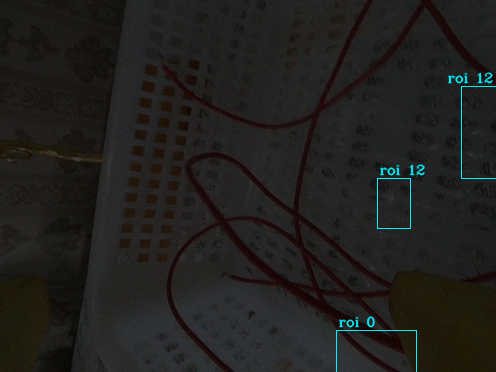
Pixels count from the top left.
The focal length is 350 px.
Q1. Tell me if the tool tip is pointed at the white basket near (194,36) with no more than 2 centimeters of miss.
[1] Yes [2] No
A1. [2]

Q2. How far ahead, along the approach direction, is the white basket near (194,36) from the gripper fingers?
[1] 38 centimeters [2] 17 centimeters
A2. [2]

